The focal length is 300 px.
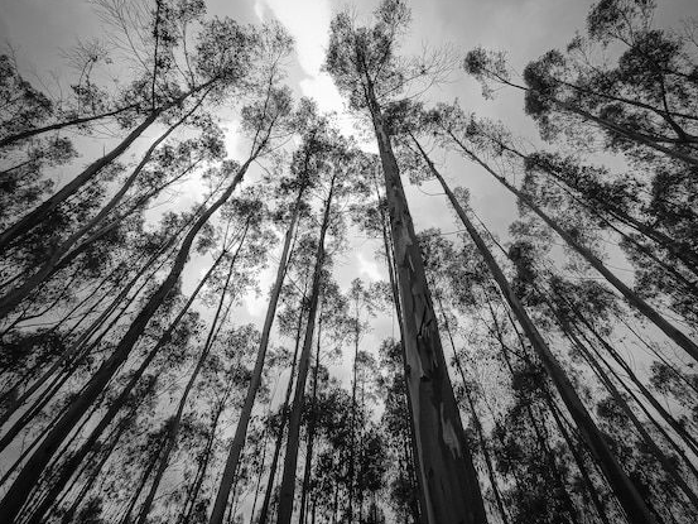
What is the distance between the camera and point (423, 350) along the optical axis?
1645 mm

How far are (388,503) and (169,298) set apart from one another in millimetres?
14348

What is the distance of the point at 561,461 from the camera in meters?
14.2

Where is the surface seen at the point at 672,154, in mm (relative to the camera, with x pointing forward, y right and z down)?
(6246, 7207, -2386)

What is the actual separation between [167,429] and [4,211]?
33.8 feet

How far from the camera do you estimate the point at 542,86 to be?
988 cm

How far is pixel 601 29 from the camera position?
8487mm

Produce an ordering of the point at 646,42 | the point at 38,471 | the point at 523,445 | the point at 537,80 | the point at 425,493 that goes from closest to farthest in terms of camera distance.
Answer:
the point at 425,493 < the point at 38,471 < the point at 646,42 < the point at 537,80 < the point at 523,445

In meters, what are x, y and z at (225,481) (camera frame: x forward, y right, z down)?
(4.94, -2.00, 3.58)

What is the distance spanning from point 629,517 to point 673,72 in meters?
10.6

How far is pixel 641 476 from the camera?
41.7 feet

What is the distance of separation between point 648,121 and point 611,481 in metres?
9.89

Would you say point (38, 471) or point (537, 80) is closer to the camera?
point (38, 471)

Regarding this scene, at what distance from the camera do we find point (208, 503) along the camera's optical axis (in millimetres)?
14119

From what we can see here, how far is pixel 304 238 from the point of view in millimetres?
11498

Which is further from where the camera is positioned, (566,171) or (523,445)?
(523,445)

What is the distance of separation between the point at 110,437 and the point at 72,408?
11.8 metres

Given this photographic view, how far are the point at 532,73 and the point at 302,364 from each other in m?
12.0

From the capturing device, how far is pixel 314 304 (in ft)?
27.1

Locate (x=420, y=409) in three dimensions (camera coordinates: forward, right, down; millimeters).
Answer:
(1413, 352, 711)

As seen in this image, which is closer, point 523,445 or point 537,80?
point 537,80

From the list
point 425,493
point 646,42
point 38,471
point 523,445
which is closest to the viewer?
point 425,493

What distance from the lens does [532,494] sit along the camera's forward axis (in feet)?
37.0
